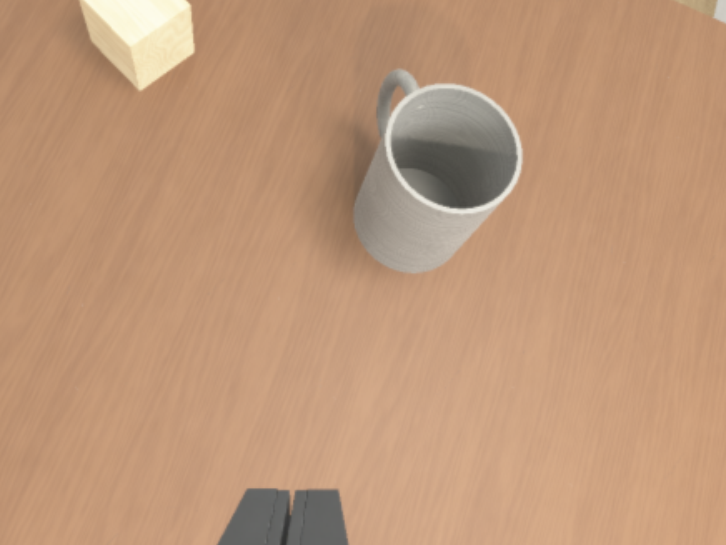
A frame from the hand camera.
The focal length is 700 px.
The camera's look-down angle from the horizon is 69°.
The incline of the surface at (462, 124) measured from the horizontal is 90°.
